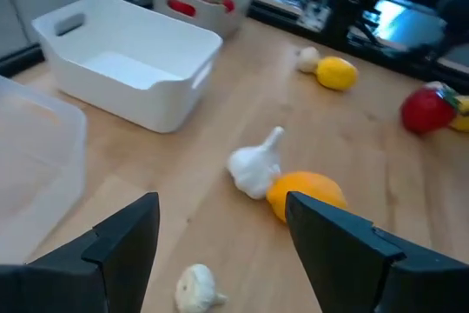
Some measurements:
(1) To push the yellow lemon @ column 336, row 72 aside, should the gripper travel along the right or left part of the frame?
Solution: right
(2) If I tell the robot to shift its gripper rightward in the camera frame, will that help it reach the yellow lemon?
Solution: yes
